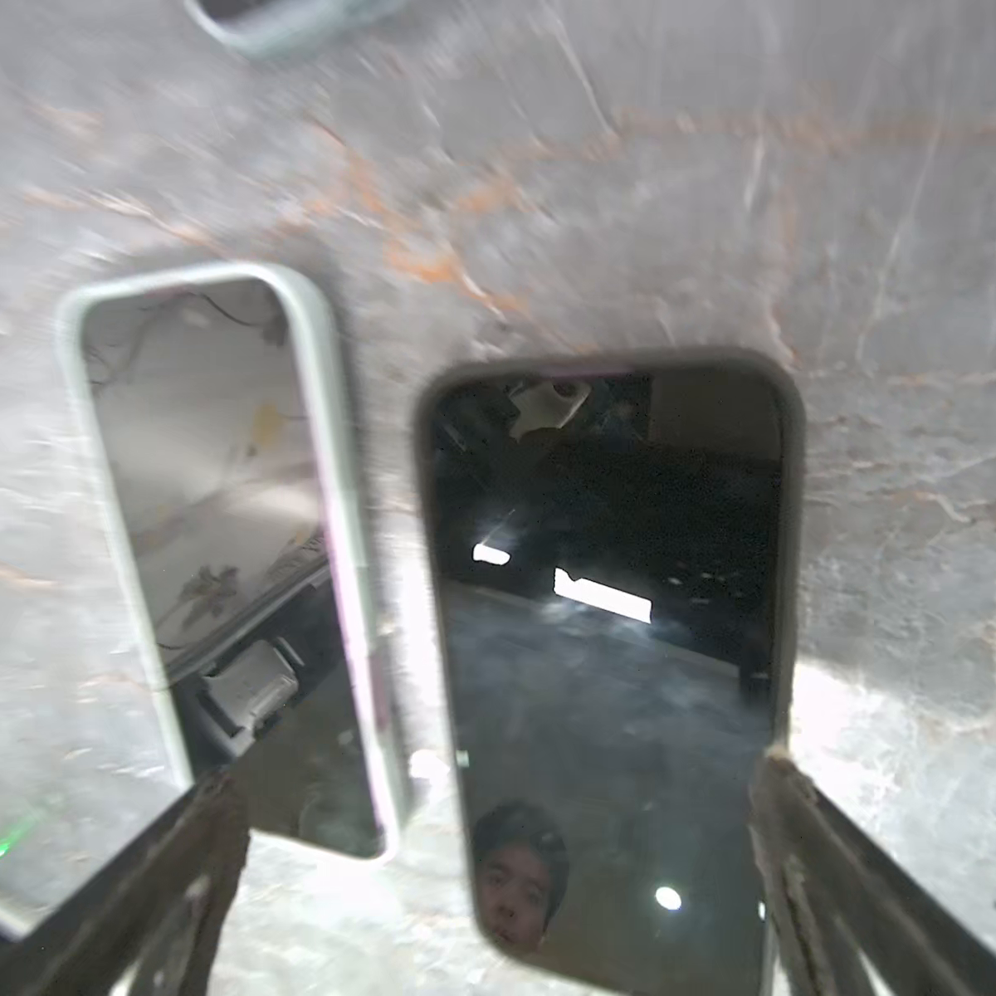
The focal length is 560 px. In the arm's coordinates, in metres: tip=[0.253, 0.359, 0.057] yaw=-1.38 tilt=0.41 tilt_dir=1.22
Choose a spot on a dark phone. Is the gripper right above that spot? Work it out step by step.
Dark phone: pixel (611, 604)
Going straight down, the gripper lands at: (546, 672)
Error right in the image ≈ 0.014 m
Error up in the image ≈ 0.018 m
Image right, in the arm's axes = (cos(yaw), sin(yaw)) = (cos(-1.38), sin(-1.38)) = (0.190, -0.982)
Image up, in the arm's axes = (-sin(yaw), cos(yaw)) = (0.982, 0.190)
Move = error right × image right + error up × image up = 0.014 × (0.190, -0.982) + 0.018 × (0.982, 0.190) = (0.020, -0.010) m
Target = tip + move = (0.253, 0.359) + (0.020, -0.010) = (0.273, 0.349) m
Distance to move = √(0.020² + (-0.010)²) = 0.022 m
Lined up (within 0.02 m)? 0.022 ≥ 0.02, so no
